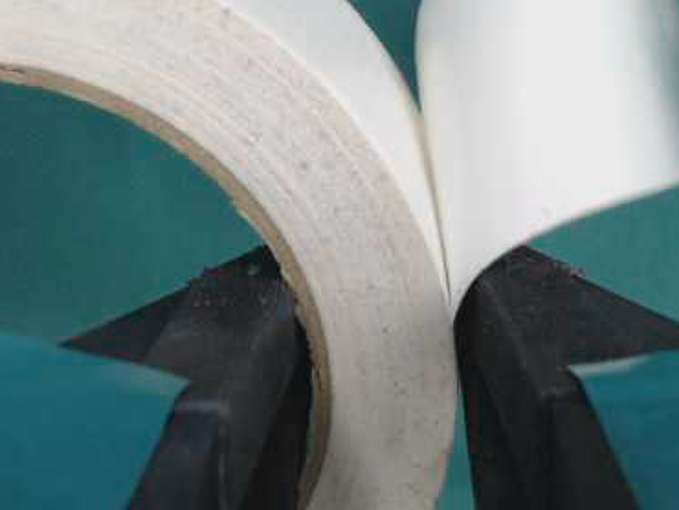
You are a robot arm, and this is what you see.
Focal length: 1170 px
distance camera the duct tape near 147,54
Answer in centimeters.
=> About 11.4 cm.
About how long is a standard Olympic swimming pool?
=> 50 metres
Along the viewing direction, how far away is point 593,257 in centimeters?
=> About 27.5 cm.
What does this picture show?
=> A close view of a roll of white tape with a loose strip peeling away, between two black gripper fingers over a green surface.
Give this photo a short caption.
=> White tape roll between gripper fingers
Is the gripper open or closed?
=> Partly open, around the roll's side
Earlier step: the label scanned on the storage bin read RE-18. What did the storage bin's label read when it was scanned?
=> RE-18
